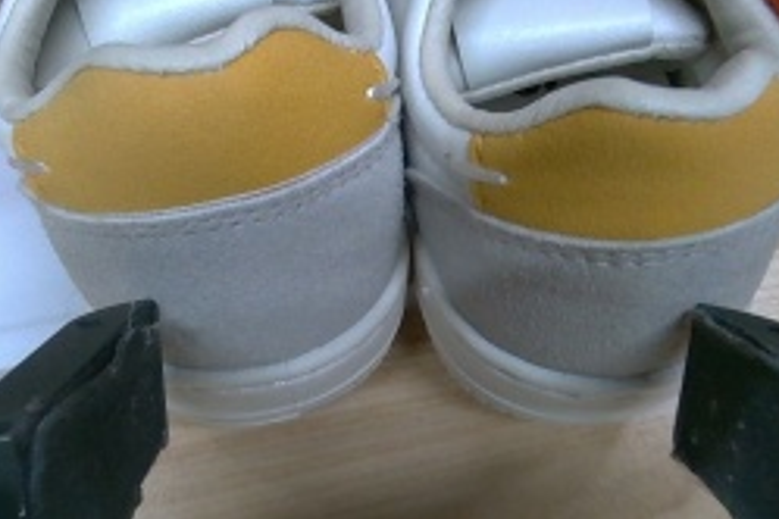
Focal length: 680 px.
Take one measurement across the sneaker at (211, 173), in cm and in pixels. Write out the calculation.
True size ≈ 4.9 cm
Edge pixels: (23, 173), (402, 173)
Size in pixels = 402 - 23 = 379 px
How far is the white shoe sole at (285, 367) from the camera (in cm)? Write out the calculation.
True size ≈ 4.0 cm
Edge pixels: (186, 415), (403, 311)
Size in pixels = √((403 - 186)² + (415 - 311)²) = 241 px
Distance from the camera = focal length · true size / size in pixels = 680 · 4.0 / 241 = 11.3 cm
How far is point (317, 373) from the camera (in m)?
0.11
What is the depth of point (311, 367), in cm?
10.5
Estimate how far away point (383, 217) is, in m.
0.10
